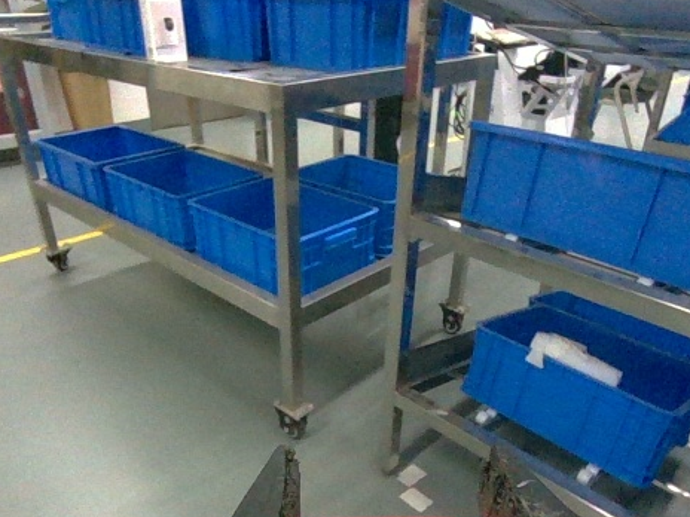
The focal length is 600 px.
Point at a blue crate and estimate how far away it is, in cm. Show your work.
Position in the image: (689, 225)
Edges: (616, 266), (640, 151)
Size in pixels = √((640 − 616)² + (266 − 151)²) = 117 px
Actual size ≈ 17.5 cm
Distance from the camera = focal length × actual size / size in pixels = 600 × 17.5 / 117 = 89.7 cm
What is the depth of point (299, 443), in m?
1.58
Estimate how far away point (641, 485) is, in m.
1.11
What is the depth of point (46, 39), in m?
1.97
